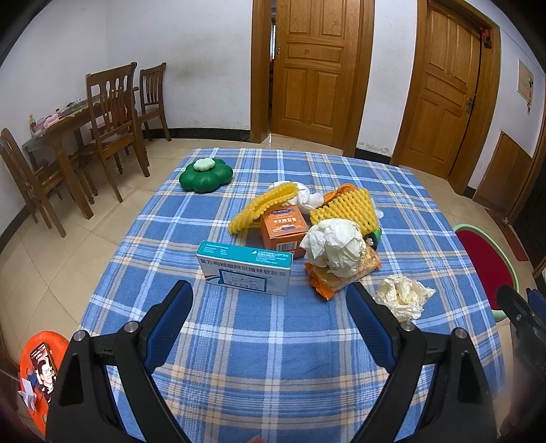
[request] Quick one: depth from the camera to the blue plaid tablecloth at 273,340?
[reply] 0.173 m
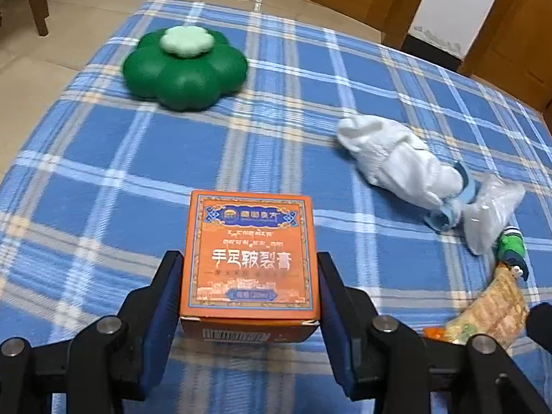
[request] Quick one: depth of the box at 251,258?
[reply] 0.107 m
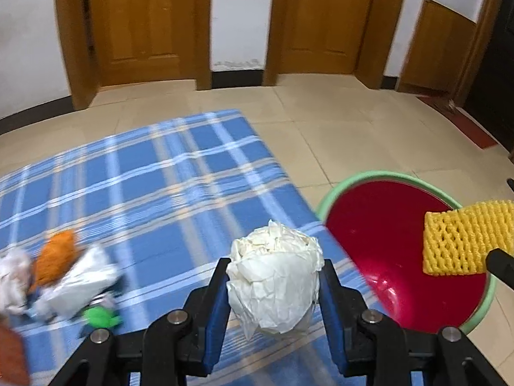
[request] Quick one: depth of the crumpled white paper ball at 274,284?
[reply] 0.093 m
